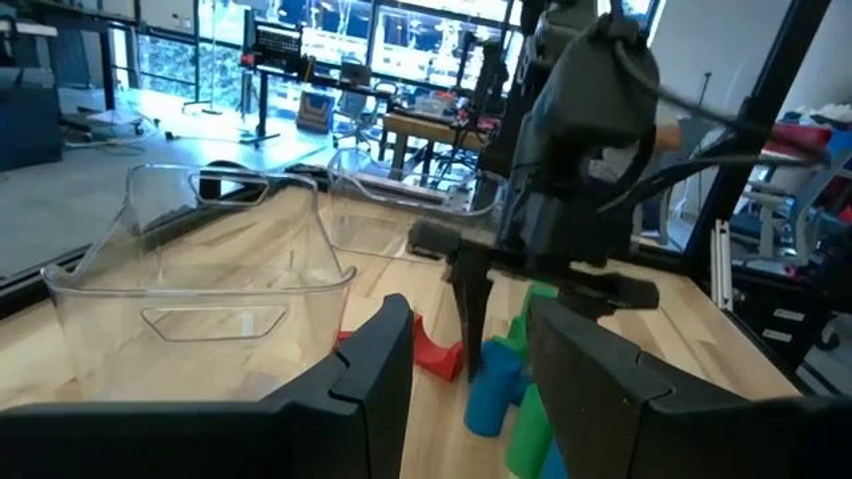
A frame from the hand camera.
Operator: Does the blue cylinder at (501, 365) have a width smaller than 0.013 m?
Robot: no
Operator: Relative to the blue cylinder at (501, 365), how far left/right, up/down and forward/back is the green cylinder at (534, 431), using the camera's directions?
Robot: right 0.015 m; down 0.032 m; back 0.036 m
